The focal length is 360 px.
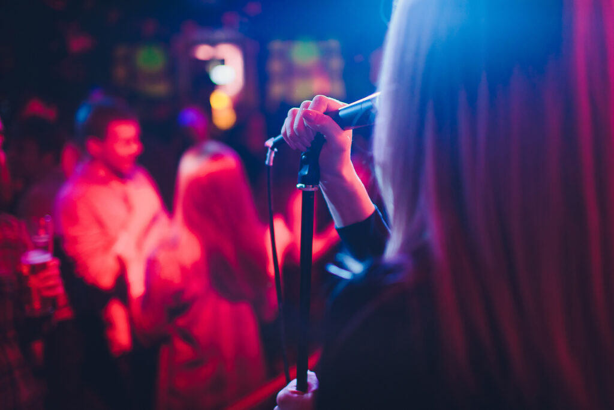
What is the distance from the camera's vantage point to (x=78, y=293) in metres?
2.36

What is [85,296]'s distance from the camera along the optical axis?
2389 mm

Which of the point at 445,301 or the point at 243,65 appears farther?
the point at 243,65

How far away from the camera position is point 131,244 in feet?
8.19

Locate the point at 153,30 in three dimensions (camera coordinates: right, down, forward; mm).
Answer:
(-1158, -1310, 2695)

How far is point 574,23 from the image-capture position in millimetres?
417

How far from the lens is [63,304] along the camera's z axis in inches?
91.0

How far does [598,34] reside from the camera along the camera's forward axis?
0.43 meters

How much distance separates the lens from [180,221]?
8.77ft

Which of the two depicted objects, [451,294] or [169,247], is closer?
[451,294]

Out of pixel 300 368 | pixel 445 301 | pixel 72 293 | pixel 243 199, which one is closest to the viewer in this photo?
pixel 445 301

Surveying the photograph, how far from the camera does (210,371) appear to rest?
265 centimetres

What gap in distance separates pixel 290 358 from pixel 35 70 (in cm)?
280

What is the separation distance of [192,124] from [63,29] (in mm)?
999

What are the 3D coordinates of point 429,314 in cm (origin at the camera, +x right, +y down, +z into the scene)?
(14, 13, 41)

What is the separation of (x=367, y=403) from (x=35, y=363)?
2643 millimetres

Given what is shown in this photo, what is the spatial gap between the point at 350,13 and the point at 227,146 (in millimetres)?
1489

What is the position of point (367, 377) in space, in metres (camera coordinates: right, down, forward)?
(0.07, 0.21, 0.43)

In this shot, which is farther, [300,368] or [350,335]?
[300,368]

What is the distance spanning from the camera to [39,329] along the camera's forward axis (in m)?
2.21

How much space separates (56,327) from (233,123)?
1.88 meters

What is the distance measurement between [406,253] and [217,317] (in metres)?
2.51

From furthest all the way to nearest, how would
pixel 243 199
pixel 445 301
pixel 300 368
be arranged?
pixel 243 199, pixel 300 368, pixel 445 301
